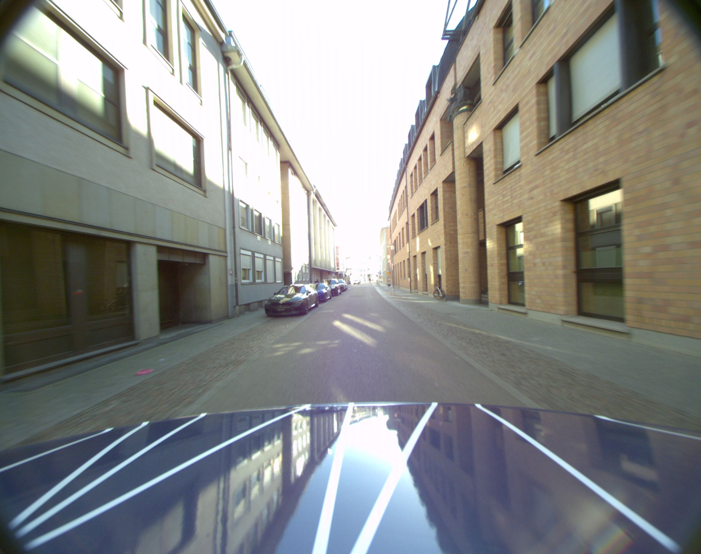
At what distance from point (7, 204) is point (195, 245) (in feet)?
14.9

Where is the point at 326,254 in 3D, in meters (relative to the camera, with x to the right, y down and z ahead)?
(-3.94, -3.86, 38.48)

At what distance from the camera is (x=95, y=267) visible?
19.1 ft

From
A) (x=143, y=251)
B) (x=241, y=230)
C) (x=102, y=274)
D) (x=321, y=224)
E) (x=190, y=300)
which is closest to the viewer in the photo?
(x=102, y=274)

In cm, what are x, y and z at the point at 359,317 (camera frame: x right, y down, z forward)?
(33, 158, 1027)

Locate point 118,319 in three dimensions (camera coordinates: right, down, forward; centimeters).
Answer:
(-599, 102, 630)

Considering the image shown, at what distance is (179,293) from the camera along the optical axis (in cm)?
931

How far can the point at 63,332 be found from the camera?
5.15m

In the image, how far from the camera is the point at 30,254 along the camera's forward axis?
467cm

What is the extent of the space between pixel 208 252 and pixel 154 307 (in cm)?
301

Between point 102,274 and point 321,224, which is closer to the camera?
point 102,274

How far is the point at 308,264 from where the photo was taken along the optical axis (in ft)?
86.5

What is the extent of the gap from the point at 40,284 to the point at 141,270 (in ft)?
5.91

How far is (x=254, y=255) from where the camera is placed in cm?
1320

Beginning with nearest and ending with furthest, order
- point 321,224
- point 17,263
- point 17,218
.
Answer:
point 17,218
point 17,263
point 321,224

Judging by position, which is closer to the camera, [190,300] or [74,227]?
[74,227]

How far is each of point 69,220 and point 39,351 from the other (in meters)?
2.53

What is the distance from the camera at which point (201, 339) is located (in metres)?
7.54

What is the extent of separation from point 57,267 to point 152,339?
8.44 ft

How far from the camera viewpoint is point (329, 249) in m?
42.1

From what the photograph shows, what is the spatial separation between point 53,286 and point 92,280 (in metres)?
0.73

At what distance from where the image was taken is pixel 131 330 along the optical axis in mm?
6239

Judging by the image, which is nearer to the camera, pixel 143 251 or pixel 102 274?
pixel 102 274
